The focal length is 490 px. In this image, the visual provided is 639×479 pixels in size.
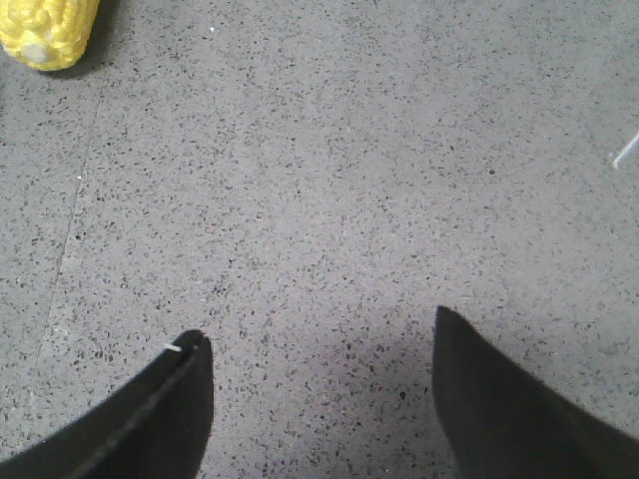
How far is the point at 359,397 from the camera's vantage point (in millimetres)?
232

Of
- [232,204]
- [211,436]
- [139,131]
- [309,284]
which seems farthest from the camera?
[139,131]

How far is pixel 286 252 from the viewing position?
10.38 inches

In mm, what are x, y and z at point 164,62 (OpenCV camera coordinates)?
(-99, -107, 321)

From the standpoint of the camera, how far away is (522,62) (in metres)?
0.325

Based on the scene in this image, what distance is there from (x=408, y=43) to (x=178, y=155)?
16.9 centimetres

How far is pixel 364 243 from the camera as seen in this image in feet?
0.874

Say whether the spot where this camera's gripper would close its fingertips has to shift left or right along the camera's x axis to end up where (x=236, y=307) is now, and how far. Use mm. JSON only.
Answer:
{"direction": "left", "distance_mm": 44}

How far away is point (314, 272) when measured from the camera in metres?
0.259

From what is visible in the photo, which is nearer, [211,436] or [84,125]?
[211,436]

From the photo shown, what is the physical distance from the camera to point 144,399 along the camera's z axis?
0.082 meters

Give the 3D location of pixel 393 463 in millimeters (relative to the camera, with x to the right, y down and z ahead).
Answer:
(34, 105, 221)

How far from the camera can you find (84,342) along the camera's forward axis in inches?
9.54

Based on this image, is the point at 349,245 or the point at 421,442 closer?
the point at 421,442

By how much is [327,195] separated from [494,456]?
20.4 centimetres

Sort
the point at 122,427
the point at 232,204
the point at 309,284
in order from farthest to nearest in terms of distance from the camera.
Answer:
the point at 232,204 → the point at 309,284 → the point at 122,427

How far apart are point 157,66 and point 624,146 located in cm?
29.3

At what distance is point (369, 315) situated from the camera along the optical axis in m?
0.249

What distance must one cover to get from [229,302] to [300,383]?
54 millimetres

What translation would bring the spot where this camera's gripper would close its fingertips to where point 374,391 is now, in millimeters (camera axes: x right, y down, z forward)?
(25, 46, 117)

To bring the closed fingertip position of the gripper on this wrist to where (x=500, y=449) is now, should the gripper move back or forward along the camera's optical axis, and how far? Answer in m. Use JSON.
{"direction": "back", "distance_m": 0.035}

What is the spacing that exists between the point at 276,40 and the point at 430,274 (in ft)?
0.616

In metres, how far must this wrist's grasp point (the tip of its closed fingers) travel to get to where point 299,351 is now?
0.128

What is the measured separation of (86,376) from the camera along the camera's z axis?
0.235 m

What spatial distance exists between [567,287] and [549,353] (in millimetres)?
38

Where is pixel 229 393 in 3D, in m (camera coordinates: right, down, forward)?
(-0.041, 0.078, 0.232)

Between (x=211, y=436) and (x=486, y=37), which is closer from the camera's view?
(x=211, y=436)
